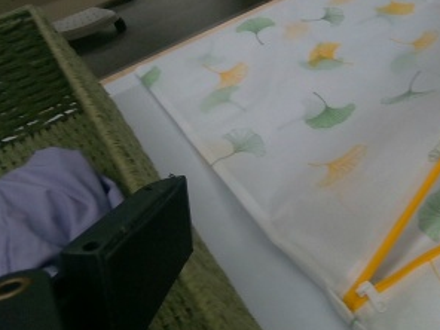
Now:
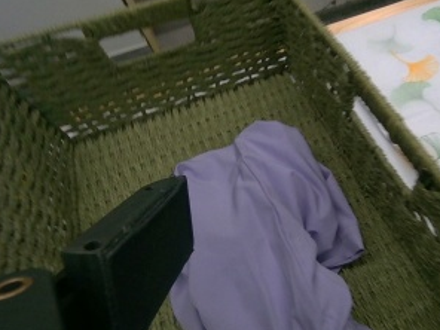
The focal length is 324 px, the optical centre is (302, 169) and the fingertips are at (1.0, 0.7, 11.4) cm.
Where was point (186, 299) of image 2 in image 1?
out of view
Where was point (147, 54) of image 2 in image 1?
out of view
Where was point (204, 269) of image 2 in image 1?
out of view
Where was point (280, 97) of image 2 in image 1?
[92, 127]
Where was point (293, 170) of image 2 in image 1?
[55, 188]
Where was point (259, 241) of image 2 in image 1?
out of view
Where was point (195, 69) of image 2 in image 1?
out of view
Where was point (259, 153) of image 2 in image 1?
[27, 179]
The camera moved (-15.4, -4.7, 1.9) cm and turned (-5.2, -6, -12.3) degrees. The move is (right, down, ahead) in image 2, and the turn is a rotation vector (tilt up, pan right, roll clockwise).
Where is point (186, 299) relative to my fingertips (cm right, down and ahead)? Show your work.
Same point in image 1: out of view, so can't triangulate
Depth ≈ 21.2 cm
Right of the camera = (x − centre x) × depth / focal length = (186 − 302) × 21.2 / 324 = -7.6 cm
Down from the camera = (y − centre y) × depth / focal length = (299 − 169) × 21.2 / 324 = 8.5 cm
From the fingertips = (right, down, depth) − fingertips = (-7.6, 8.5, 21.2) − (1.0, 0.7, 11.4) = (-8.6, 7.8, 9.8) cm
If I closed now, would that point be between the fingertips? no
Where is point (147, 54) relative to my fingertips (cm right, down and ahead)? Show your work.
Same point in image 1: out of view, so can't triangulate
Depth ≈ 30.1 cm
Right of the camera ≈ -14.5 cm
Down from the camera ≈ -10.8 cm
From the fingertips = (right, down, depth) − fingertips = (-14.5, -10.8, 30.1) − (1.0, 0.7, 11.4) = (-15.5, -11.5, 18.7) cm
If I closed now, would that point be between the fingertips? no
